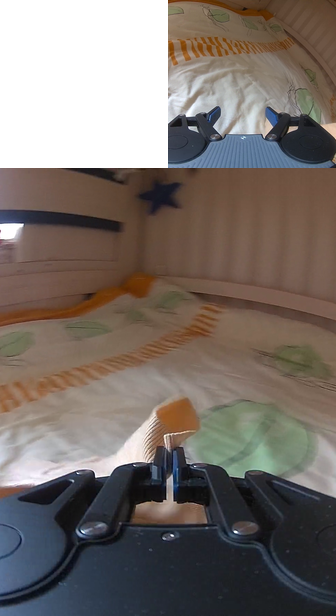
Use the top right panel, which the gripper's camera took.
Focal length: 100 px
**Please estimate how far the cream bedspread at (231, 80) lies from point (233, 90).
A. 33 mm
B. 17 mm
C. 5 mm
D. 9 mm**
A. 33 mm

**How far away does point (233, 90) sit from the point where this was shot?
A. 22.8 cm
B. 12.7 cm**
A. 22.8 cm

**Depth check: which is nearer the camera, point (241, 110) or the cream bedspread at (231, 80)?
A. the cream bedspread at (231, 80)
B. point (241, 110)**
B. point (241, 110)

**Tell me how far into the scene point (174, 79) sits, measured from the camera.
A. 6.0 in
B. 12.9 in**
A. 6.0 in

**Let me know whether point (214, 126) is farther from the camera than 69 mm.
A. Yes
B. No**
A. Yes

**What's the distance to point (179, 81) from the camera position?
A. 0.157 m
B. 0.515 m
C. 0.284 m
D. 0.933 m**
A. 0.157 m

